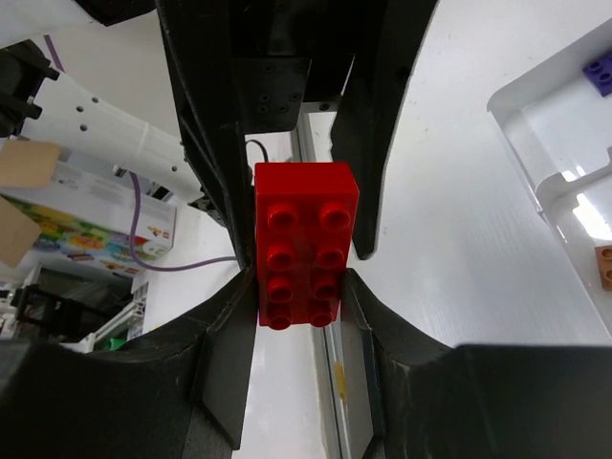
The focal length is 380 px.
Input: Determine whether the spot at pixel (329, 349) is positioned at a distance of less than 60cm from the camera. (Y/N)
Output: Y.
Input: How far back from the lens is the spot at pixel (148, 212), in centimeters?
Output: 84.8cm.
Input: How far does the spot at pixel (454, 117) lie from the point of view of this shot, in centimeters?
Output: 42.7cm.
Input: Measure how far the spot at pixel (329, 349) and the spot at pixel (283, 410) are from each other. I need it in centimeters.
Output: 9.4cm.
Input: Which is further off, the spot at pixel (284, 430) or the spot at pixel (523, 207)?
Output: The spot at pixel (284, 430).
Input: Measure the spot at pixel (454, 117) to the spot at pixel (508, 437), straight line. I need it in centimeters.
Output: 44.7cm.
